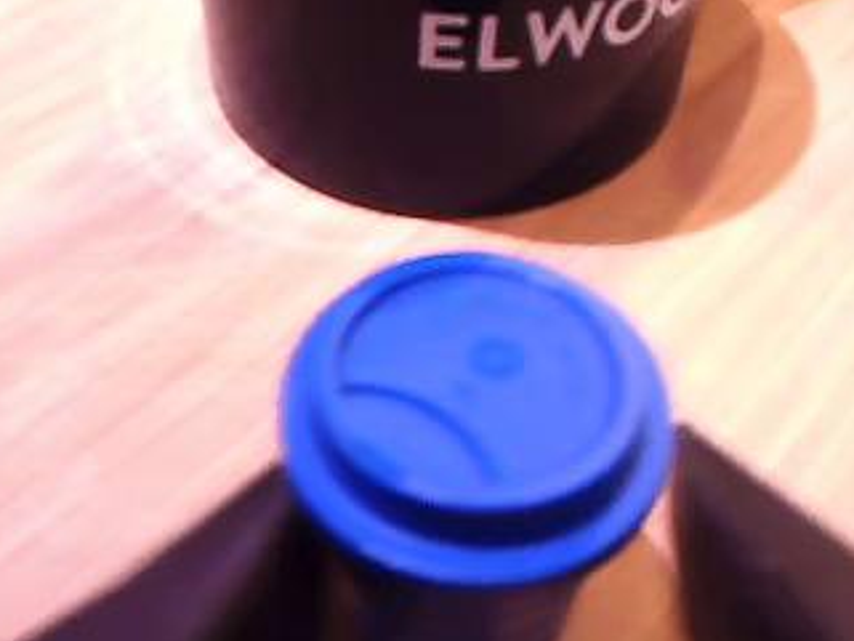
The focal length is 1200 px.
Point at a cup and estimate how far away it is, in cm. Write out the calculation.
Pixel: (477, 429)
Opposite edges: (325, 532), (660, 384)
Span in the image = √((660 - 325)² + (532 - 384)²) = 366 px
True span ≈ 3.3 cm
Distance from the camera = focal length · true span / span in the image = 1200 · 3.3 / 366 = 10.8 cm
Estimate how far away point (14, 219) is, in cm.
17.6
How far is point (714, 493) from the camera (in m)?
0.108
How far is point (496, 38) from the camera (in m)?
0.158
